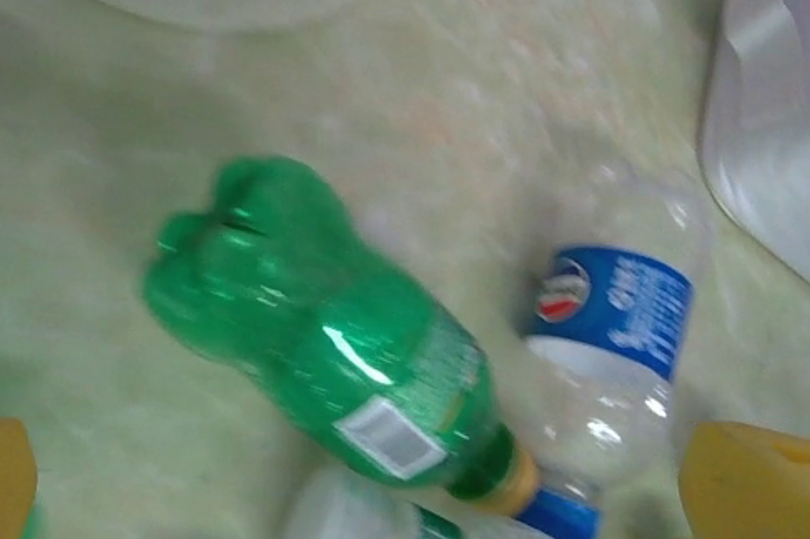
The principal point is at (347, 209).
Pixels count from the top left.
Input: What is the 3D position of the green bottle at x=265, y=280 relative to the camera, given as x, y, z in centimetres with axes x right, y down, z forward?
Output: (-2.2, 1.9, 17.2)
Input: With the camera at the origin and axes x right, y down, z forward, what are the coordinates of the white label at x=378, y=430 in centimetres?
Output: (0.9, 6.4, 18.9)
